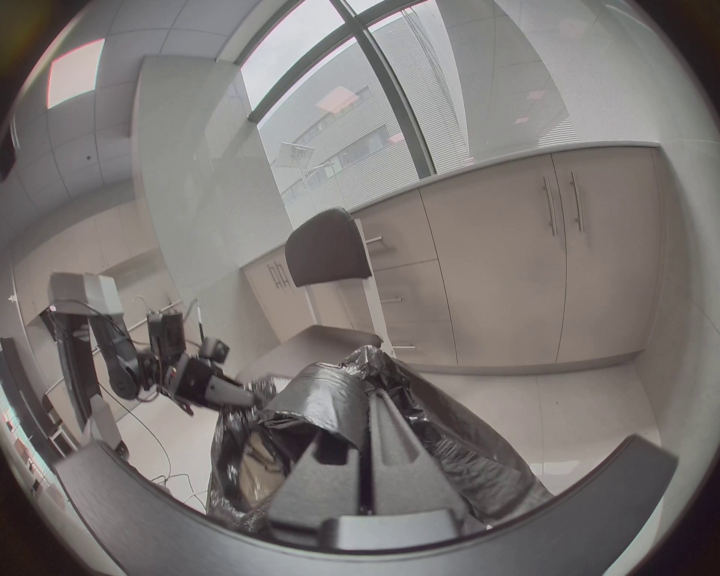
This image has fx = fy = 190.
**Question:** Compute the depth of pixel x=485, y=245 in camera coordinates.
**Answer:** Seen from the camera, pixel x=485, y=245 lies at a depth of 0.48 m.

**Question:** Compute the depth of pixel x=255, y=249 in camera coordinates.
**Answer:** Seen from the camera, pixel x=255, y=249 lies at a depth of 1.32 m.

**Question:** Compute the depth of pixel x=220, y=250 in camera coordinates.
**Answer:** Seen from the camera, pixel x=220, y=250 lies at a depth of 1.12 m.

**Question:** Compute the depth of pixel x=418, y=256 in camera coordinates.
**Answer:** Seen from the camera, pixel x=418, y=256 lies at a depth of 0.60 m.

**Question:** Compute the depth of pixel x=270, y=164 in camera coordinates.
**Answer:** Seen from the camera, pixel x=270, y=164 lies at a depth of 1.38 m.

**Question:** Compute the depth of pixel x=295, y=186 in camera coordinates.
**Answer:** Seen from the camera, pixel x=295, y=186 lies at a depth of 1.32 m.

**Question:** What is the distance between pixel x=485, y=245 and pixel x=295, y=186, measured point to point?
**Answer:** Measured in 3D, the distance from pixel x=485, y=245 to pixel x=295, y=186 is 1.35 m.

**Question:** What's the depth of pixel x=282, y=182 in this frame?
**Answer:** Along the camera's viewing axis, pixel x=282, y=182 is 1.37 m out.

